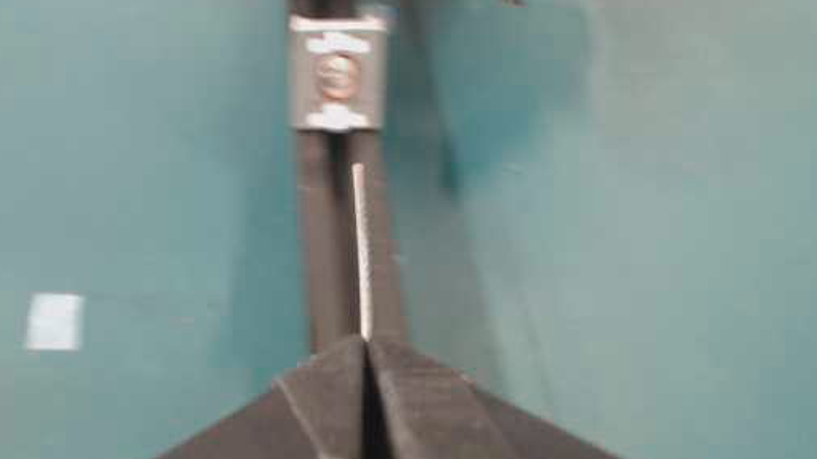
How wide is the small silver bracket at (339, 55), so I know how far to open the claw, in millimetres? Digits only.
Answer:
21
